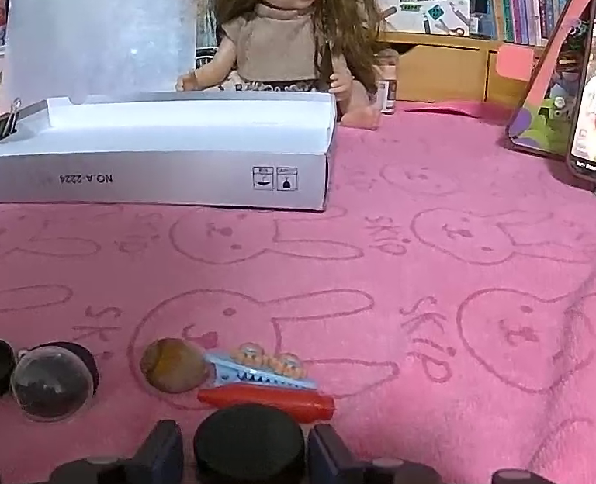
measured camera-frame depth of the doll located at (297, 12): 569 mm
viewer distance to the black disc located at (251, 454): 144 mm
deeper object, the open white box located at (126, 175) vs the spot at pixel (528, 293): the open white box located at (126, 175)
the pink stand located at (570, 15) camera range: 444 mm
